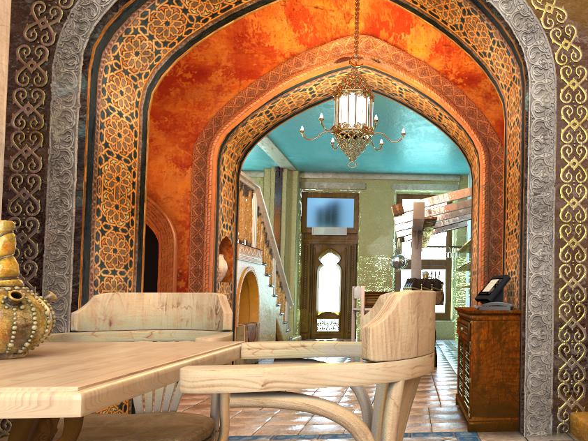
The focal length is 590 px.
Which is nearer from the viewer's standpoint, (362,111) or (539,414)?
(539,414)

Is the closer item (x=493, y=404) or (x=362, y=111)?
(x=493, y=404)

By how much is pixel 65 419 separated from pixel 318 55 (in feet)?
24.9

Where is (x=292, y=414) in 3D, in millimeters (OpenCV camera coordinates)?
(-4, 1890, 5900)

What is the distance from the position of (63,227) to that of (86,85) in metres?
1.17

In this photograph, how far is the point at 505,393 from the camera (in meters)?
4.69

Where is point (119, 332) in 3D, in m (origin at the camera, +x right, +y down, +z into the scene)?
(-0.72, 0.49, 2.84)

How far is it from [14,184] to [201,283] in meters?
3.28

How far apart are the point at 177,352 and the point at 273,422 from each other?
4101 mm

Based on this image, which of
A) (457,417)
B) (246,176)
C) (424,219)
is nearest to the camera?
(457,417)

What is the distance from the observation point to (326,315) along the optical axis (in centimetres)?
1616

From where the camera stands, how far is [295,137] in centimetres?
1297

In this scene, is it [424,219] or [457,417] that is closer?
[457,417]

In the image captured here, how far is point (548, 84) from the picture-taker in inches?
187

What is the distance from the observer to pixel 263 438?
16.2 feet

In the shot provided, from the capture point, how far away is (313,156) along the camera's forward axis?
1462cm

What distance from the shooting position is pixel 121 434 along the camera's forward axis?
2.30 m

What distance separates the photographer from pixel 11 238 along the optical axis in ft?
5.61

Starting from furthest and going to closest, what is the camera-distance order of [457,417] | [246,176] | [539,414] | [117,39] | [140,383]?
1. [246,176]
2. [117,39]
3. [457,417]
4. [539,414]
5. [140,383]

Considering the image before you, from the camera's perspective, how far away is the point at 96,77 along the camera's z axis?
18.7 ft

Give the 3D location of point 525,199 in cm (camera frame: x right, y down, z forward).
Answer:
(191, -20, 478)

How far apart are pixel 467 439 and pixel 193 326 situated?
107 inches

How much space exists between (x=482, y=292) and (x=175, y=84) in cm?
536
